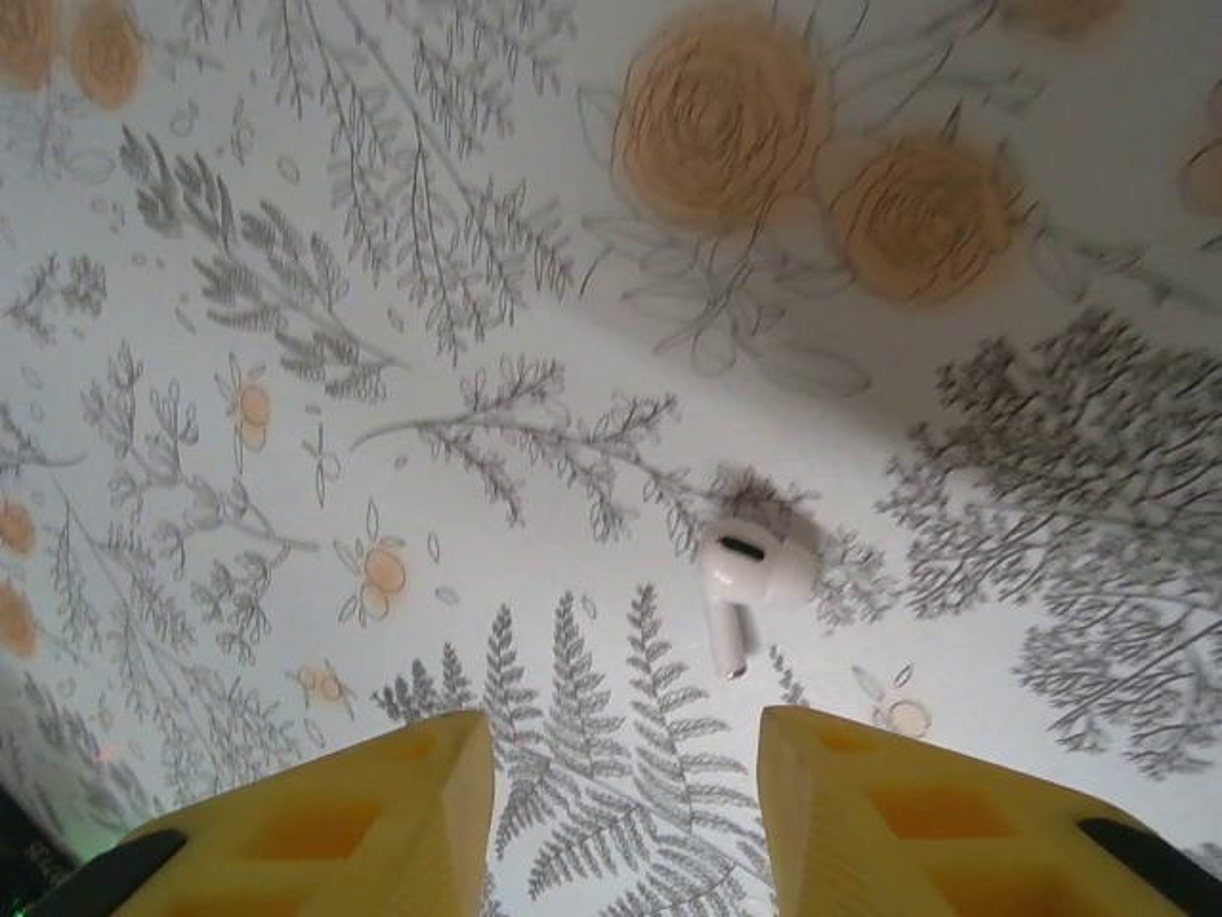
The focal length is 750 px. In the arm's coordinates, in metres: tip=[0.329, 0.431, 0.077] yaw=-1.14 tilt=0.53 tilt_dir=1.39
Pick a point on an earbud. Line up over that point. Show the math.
Earbud: at (749, 568)
Spot straight below the gripper: (745, 607)
Error right in the picture ≈ 0.002 m
Error up in the picture ≈ 0.008 m
Picture right, in the arm's axes = (cos(yaw), sin(yaw)) = (cos(-1.14), sin(-1.14)) = (0.418, -0.909)
Picture up, in the arm's axes = (-sin(yaw), cos(yaw)) = (0.909, 0.418)
Move = error right * picture right + error up * picture up = 0.002 * (0.418, -0.909) + 0.008 * (0.909, 0.418) = (0.008, 0.002) m
New position = tip + move = (0.329, 0.431) + (0.008, 0.002) = (0.337, 0.433) m
Distance to move = sqrt(0.008^2 + 0.002^2) = 0.008 m
Lined up already (within 0.02 m)? 0.008 < 0.02, so yes
